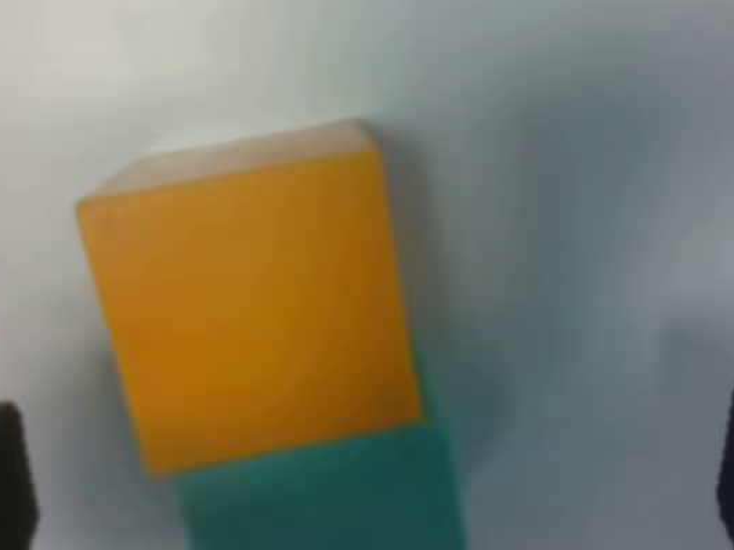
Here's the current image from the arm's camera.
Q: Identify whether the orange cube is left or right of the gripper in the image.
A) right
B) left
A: B)
